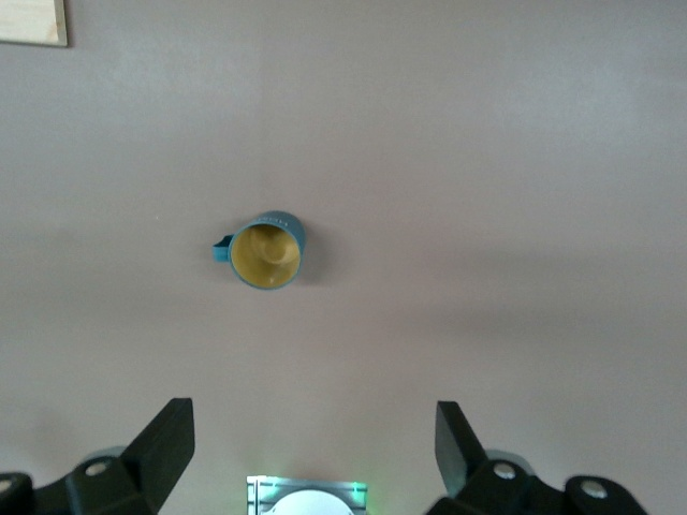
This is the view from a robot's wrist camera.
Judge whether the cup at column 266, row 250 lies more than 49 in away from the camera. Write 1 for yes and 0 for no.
0

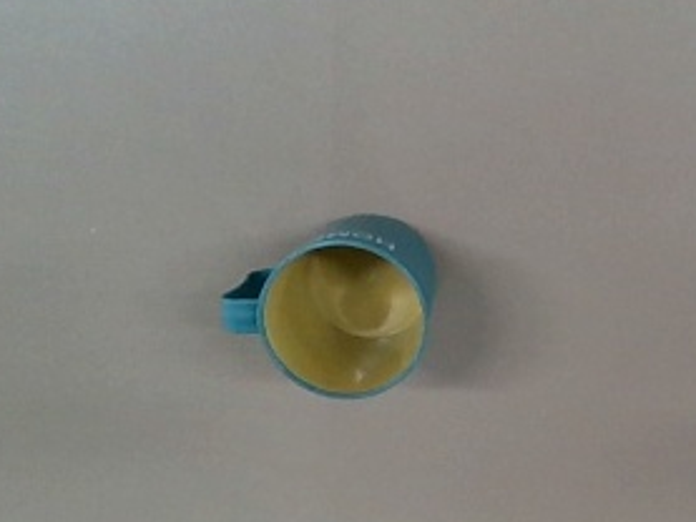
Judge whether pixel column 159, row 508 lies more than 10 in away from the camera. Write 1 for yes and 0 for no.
1

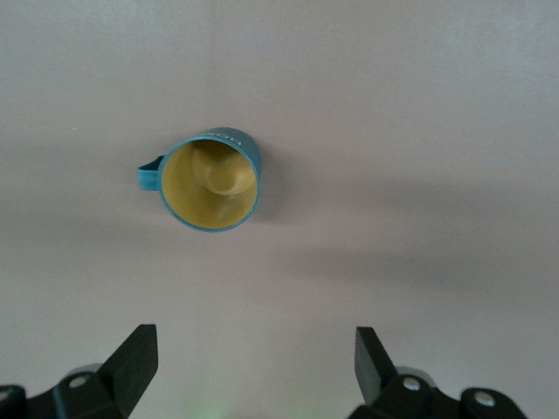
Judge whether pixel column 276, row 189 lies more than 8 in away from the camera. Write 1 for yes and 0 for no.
1

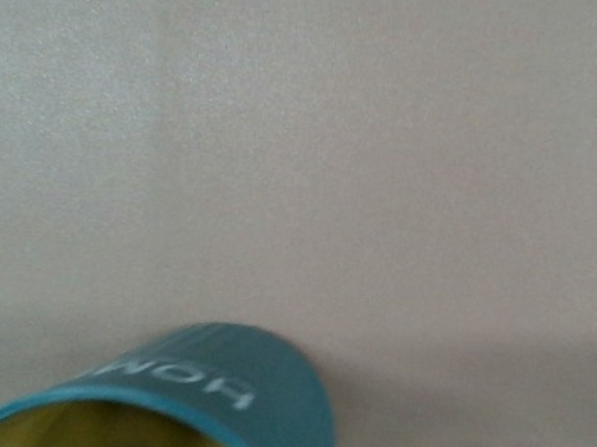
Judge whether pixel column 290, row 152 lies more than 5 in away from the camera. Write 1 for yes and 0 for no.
1

